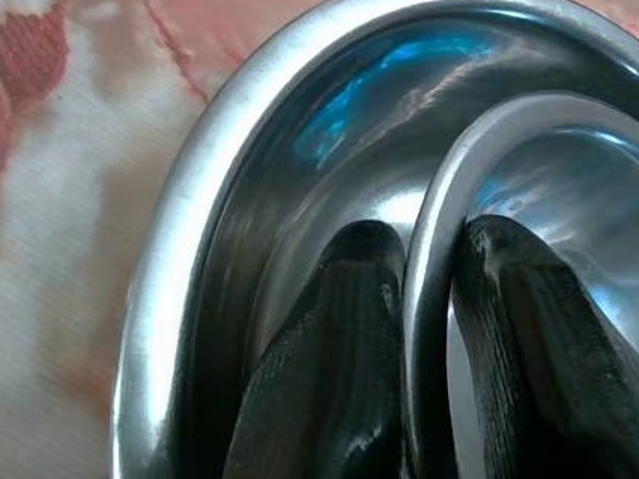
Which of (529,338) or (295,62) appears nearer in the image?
(529,338)

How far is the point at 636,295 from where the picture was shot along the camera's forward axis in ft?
0.518

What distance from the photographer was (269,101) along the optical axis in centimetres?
10.1

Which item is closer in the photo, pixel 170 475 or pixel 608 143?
pixel 170 475

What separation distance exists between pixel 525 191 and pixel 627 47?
0.154 ft

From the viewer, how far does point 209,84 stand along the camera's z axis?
5.66 inches

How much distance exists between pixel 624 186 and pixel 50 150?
0.132 metres

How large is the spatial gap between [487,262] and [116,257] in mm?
76

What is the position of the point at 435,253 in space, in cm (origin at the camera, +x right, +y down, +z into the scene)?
(1.7, 0.2, 8.7)

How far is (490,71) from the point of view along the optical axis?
14.2 cm

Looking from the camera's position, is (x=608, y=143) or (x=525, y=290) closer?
(x=525, y=290)

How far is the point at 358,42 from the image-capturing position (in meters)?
0.116

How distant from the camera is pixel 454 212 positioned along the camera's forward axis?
9.1 centimetres

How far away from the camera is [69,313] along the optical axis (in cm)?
11.7

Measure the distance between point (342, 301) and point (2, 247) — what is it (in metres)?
0.075

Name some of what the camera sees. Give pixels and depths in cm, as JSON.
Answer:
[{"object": "inner bowl", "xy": [606, 215], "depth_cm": 15.3}, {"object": "outer bowl", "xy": [236, 107], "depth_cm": 9.9}]

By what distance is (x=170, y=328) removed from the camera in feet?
0.291

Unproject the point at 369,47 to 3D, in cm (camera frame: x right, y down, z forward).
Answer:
(1.0, -3.9, 12.0)
